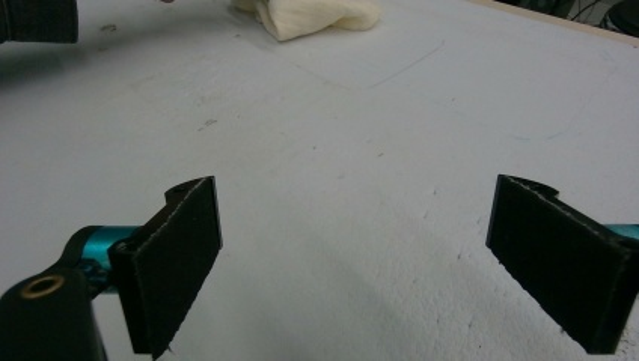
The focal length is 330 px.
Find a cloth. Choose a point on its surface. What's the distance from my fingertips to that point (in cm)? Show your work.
Where the fingertips would meet: at (344, 199), depth ≈ 11.2 cm
Cloth: at (291, 18), depth ≈ 31.8 cm
Forward = object depth - fingertip depth = 31.8 - 11.2 = 20.6 cm
Right of the fingertips ≈ -3.6 cm
Down from the fingertips ≈ -16.4 cm
Straight-line distance = √(forward² + right² + down²) = √(20.6² + (-3.6)² + (-16.4)²) = 26.6 cm
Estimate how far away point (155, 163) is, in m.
0.215
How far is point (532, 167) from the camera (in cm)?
20.2
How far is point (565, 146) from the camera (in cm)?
21.4
